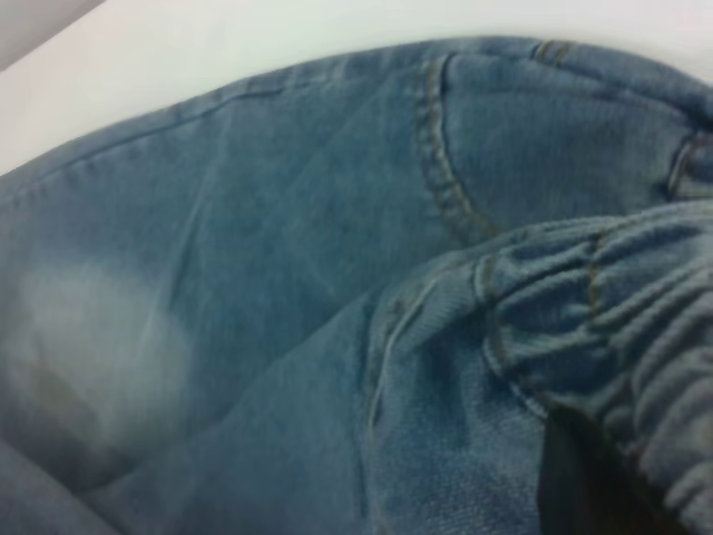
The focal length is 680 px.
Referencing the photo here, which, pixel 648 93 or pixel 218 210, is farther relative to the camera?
pixel 218 210

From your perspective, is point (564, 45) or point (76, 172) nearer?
point (564, 45)

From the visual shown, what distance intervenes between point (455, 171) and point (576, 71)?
0.181 ft

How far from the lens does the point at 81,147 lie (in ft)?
1.25

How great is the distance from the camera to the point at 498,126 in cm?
25.7

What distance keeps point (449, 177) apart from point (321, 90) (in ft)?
0.26

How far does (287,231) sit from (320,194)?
22mm

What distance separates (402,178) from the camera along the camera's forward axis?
0.911 feet

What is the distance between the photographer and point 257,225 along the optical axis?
1.029 feet

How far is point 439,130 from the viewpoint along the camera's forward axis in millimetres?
270

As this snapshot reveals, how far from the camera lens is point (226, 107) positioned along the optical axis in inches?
13.05

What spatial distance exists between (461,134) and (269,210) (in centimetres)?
9.7

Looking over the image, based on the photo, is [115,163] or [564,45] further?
[115,163]

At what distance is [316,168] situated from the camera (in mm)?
303

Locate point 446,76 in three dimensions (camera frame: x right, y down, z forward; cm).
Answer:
(3.8, -7.9, 27.0)

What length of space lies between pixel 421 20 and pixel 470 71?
0.03 meters

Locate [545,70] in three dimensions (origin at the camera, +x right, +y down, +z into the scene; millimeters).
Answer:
(71, -74, 249)

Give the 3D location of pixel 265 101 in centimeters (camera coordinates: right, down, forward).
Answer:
(-4.0, -8.1, 32.1)

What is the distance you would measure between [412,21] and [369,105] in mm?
38

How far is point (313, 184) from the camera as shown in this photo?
11.90 inches

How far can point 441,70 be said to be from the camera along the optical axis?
0.890ft
